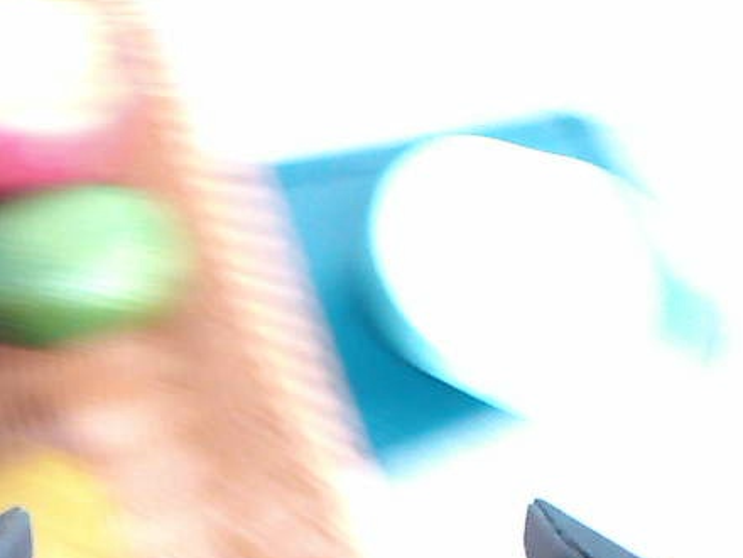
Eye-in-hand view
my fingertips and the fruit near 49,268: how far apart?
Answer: 17.5 cm
